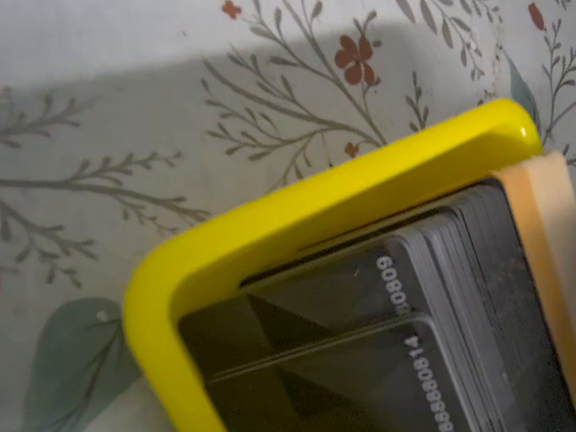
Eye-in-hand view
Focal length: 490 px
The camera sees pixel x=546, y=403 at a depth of 10 cm.
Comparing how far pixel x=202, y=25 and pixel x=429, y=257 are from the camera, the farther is pixel x=202, y=25.
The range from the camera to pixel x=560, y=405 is 10 cm.
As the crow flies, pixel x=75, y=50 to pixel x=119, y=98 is 1 cm.
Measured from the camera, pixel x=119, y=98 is 12 cm away.
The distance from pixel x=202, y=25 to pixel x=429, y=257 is 7 cm.
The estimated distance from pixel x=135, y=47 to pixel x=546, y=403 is 11 cm.
